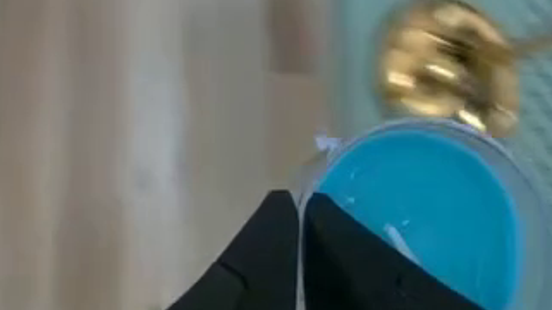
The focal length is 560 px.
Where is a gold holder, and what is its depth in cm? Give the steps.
Location: (444, 80)
Edge pixels: (384, 45), (516, 78)
Apparent span = √((516 − 384)² + (78 − 45)²) = 136 px
Actual span ≈ 5.5 cm
Distance = focal length × actual span / apparent span = 560 × 5.5 / 136 = 22.6 cm
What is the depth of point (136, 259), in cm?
32.0
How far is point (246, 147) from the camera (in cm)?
35.2
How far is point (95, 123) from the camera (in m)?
0.327
